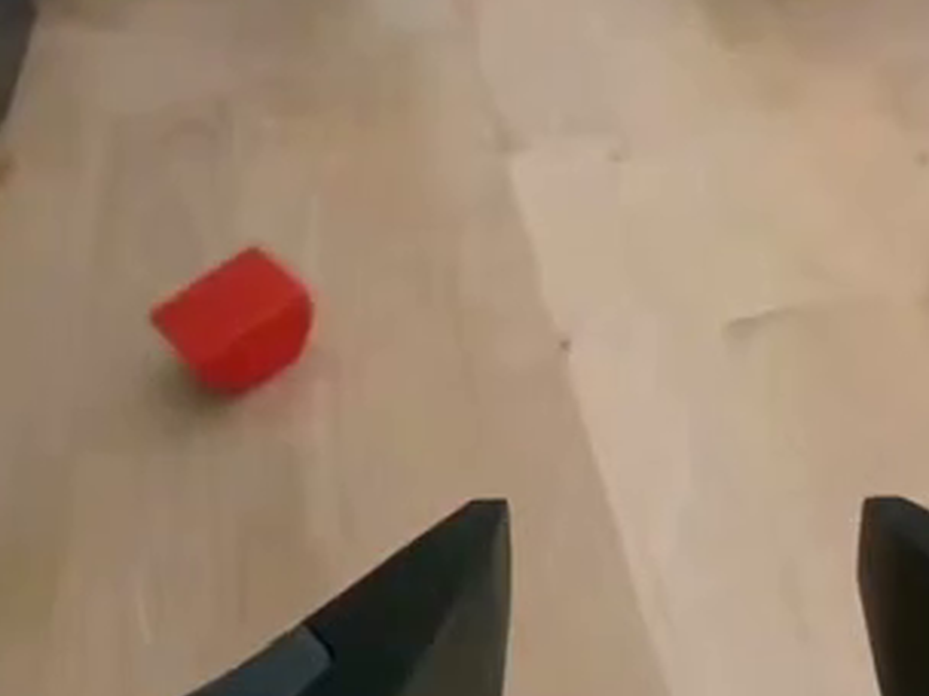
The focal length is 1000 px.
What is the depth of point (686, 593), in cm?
23.3
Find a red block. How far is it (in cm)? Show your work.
Location: (236, 319)
Opposite edges: (186, 362), (298, 283)
Apparent size = √((298 - 186)² + (362 - 283)²) = 137 px
Actual size ≈ 3.7 cm
Distance = focal length × actual size / apparent size = 1000 × 3.7 / 137 = 27.0 cm
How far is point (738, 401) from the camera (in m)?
0.268
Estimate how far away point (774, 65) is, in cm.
36.4
